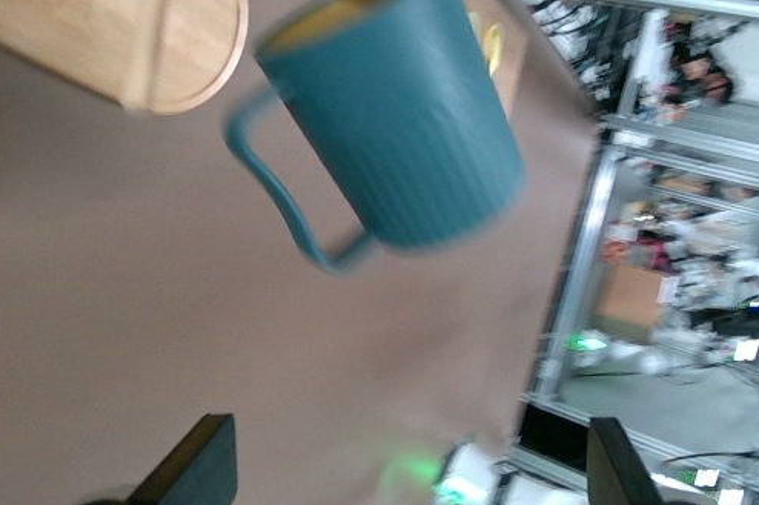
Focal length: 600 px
Quick one: in the hand's frame, is the cup up or down from the tool line, and how far (millimetres)?
Up: 103 mm
How far sideways, vertically and forward or back is the handle near (348, 258) from the tool tip (millimetres)?
Left: 40 mm / up: 26 mm / forward: 120 mm
On which side, left or right, of the fingers is the cup?
Left
